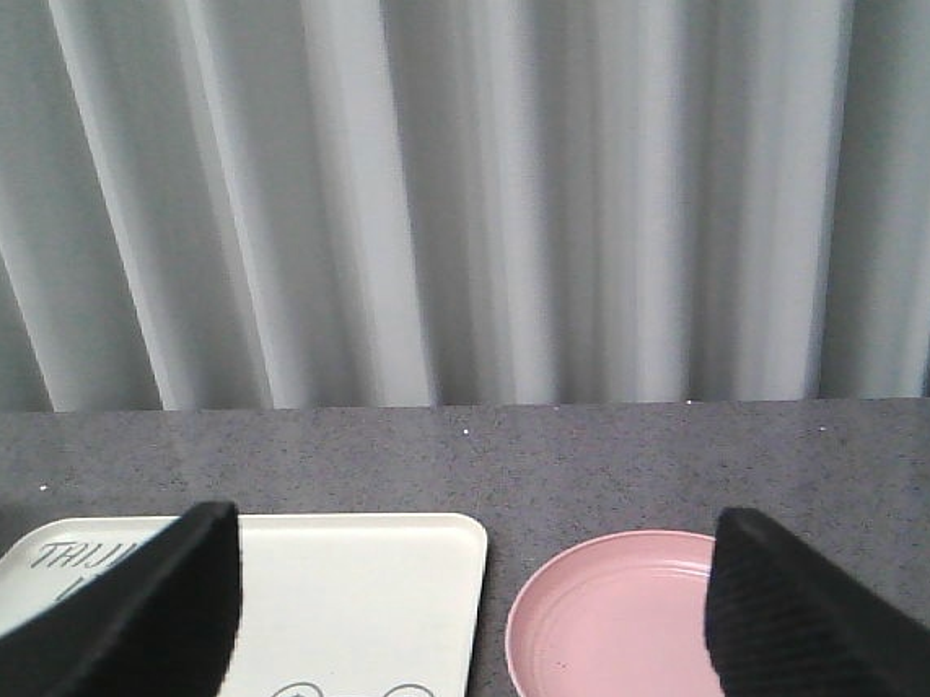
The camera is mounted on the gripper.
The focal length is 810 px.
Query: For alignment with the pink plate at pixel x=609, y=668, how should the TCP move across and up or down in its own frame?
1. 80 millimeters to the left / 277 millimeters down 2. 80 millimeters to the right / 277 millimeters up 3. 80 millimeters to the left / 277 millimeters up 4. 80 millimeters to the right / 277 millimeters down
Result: 4. 80 millimeters to the right / 277 millimeters down
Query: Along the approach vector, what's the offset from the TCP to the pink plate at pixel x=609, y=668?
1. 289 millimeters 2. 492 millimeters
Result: 1. 289 millimeters
